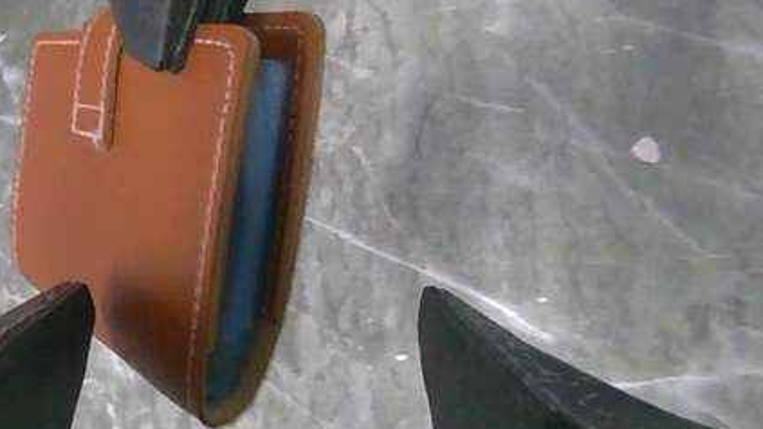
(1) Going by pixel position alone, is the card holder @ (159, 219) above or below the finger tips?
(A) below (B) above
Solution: (B)
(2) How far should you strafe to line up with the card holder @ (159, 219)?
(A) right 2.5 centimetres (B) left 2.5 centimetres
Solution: (B)
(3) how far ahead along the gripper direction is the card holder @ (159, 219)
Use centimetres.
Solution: 0.7 centimetres
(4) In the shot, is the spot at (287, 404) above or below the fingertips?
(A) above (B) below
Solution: (B)
